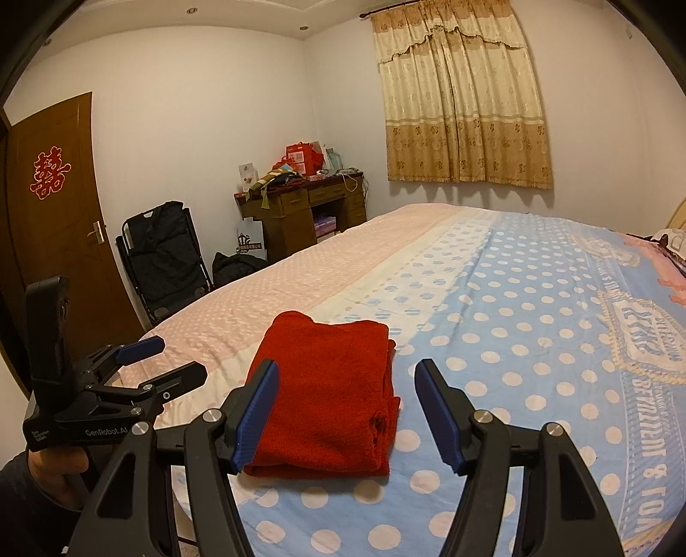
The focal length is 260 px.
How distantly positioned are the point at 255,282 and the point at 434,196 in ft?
6.784

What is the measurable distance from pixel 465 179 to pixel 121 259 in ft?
9.195

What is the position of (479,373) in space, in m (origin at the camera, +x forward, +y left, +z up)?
(0.341, -0.197, -0.115)

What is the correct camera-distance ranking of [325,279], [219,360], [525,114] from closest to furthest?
[219,360] < [325,279] < [525,114]

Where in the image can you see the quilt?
[515, 300]

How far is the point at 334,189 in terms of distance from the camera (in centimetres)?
226.4

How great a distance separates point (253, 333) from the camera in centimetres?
50.1

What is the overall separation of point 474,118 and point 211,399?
2405mm

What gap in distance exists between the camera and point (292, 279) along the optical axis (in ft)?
2.352

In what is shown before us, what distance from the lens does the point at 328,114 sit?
2.456 metres

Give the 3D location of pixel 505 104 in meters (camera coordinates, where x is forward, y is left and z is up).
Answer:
(1.403, -1.282, 1.541)

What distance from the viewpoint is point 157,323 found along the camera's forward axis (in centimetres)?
153.2

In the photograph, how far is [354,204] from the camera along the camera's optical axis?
251.5 centimetres

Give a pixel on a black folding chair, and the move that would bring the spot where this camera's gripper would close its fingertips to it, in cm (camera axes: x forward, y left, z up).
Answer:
(163, 257), offset (141.8, 131.6, 30.6)

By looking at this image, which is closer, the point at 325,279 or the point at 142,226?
the point at 325,279

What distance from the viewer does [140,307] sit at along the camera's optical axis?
61.13 inches

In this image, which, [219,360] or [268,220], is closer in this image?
[219,360]

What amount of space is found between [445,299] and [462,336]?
0.128 meters

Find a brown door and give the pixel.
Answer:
(56, 214)

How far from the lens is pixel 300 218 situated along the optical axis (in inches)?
78.42
